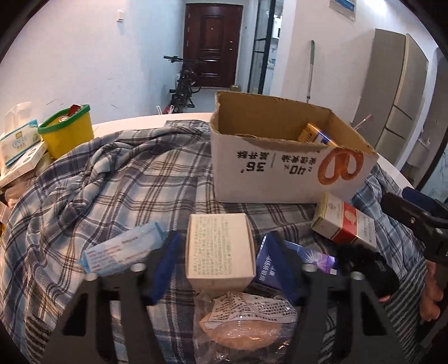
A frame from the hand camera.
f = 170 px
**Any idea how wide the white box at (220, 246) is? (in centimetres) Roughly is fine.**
Best guess: 4 centimetres.

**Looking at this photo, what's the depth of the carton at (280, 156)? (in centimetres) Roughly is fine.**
It's about 16 centimetres away.

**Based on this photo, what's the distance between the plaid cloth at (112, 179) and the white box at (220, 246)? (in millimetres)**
203 millimetres or so.

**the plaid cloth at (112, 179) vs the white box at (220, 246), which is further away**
That's the plaid cloth.

